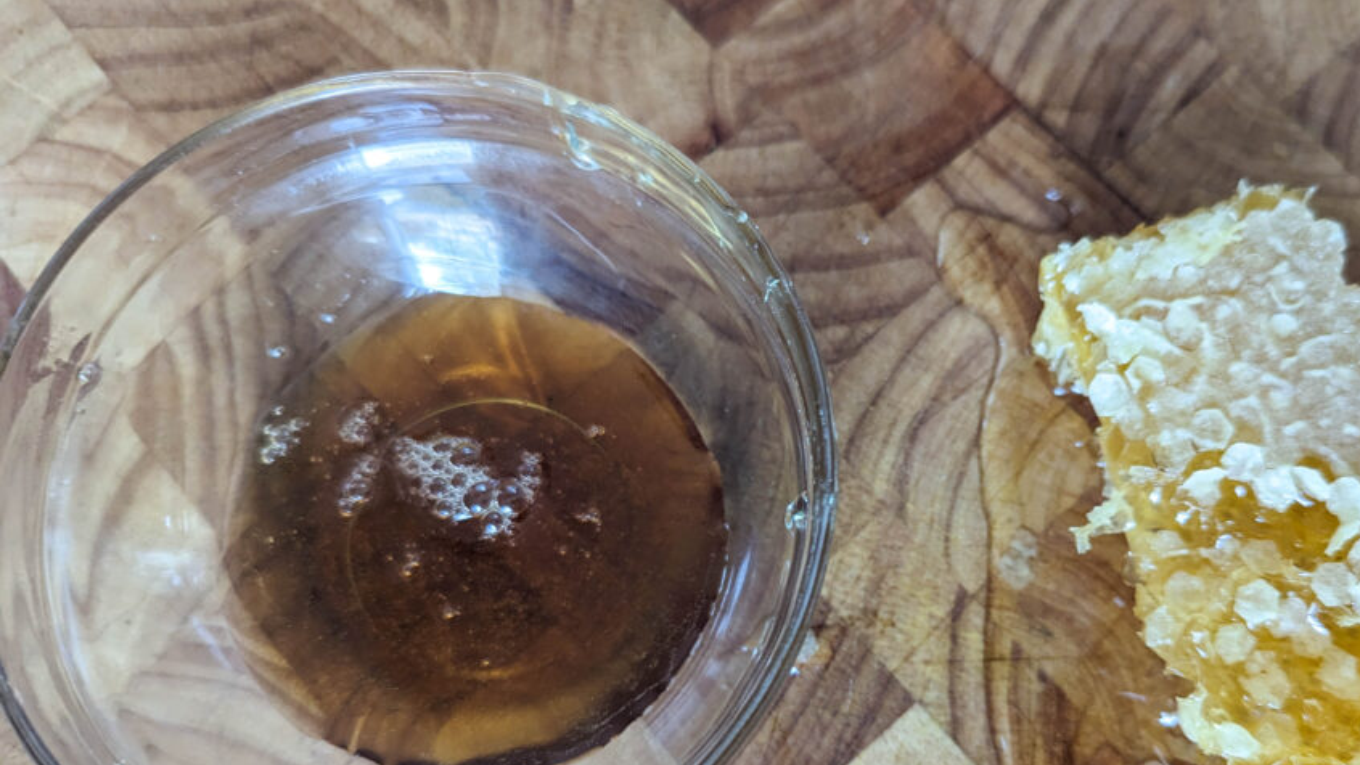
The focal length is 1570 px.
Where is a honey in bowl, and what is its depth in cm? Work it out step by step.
Position in the image: (475, 535)
Edge pixels: (253, 659), (692, 423)
Size in pixels = sqrt((692 - 253)**2 + (659 - 423)**2) = 498 px
Physical size ~ 6.3 cm
Distance from the camera = focal length * physical size / size in pixels = 1570 * 6.3 / 498 = 19.9 cm
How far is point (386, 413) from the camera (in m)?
0.199
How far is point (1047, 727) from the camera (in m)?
0.196
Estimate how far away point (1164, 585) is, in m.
0.189
